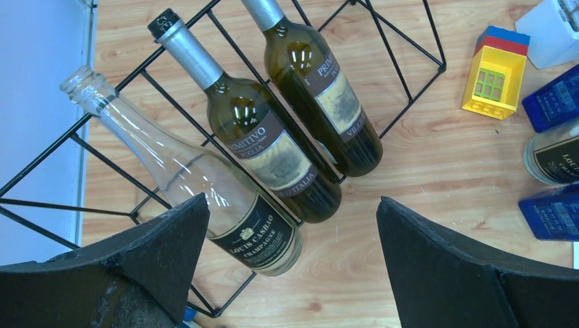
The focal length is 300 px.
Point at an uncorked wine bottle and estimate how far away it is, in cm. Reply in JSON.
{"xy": [302, 66], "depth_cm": 30.3}
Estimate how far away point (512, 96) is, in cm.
44.4
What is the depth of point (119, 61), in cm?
51.2
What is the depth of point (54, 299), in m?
0.054
